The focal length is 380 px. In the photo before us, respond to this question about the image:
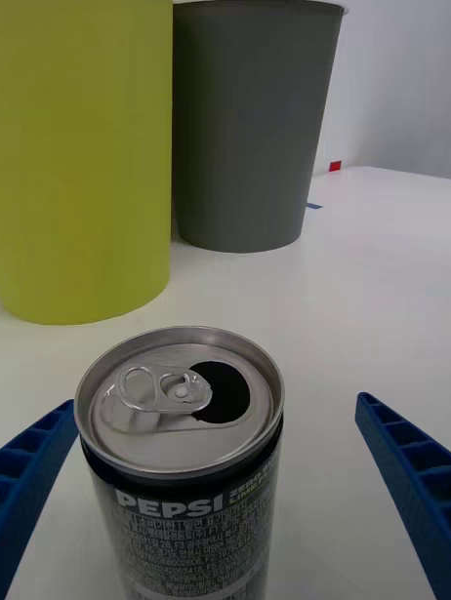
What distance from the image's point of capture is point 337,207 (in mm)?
575

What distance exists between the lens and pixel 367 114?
0.79 metres

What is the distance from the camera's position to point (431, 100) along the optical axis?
3.142ft

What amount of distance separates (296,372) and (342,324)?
0.07m

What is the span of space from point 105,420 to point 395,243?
0.44m

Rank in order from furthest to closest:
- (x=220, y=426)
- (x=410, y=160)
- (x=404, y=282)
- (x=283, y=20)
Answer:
(x=410, y=160) → (x=404, y=282) → (x=283, y=20) → (x=220, y=426)

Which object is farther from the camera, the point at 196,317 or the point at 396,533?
the point at 196,317

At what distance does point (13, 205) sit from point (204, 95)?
19.6 cm

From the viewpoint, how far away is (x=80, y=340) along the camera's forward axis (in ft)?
0.96

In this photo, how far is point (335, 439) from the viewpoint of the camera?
20.6 cm

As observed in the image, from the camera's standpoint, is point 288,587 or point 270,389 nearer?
point 270,389

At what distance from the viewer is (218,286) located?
366 mm

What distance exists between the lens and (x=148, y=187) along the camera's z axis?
0.957ft

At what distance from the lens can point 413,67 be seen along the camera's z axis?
843 mm

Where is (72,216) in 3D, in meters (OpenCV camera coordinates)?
(-0.106, -0.058, 0.263)

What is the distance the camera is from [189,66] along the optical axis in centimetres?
33.4

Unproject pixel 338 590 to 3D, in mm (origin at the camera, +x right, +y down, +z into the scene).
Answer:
(42, 110, 144)

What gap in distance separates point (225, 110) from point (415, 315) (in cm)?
24.4

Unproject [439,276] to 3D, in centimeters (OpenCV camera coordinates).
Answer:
(21.0, -2.3, 37.5)

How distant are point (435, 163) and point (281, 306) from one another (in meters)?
1.06

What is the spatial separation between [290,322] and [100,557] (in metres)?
0.21

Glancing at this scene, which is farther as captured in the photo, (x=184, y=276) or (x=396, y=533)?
(x=184, y=276)

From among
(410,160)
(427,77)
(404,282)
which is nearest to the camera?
(404,282)
